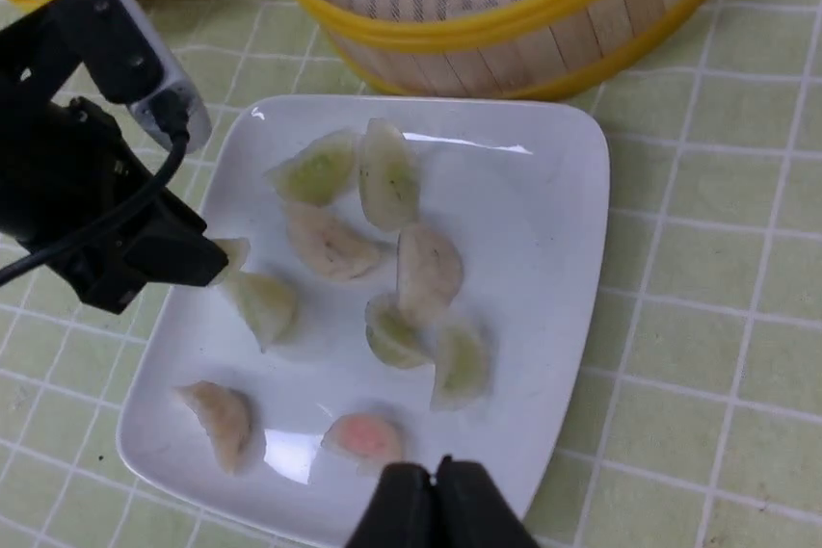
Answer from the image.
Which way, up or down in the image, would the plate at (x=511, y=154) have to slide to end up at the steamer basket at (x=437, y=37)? up
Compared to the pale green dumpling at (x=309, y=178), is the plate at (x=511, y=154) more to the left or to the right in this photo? right
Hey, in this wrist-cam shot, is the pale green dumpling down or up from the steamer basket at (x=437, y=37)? down
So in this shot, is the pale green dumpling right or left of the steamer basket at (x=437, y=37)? left
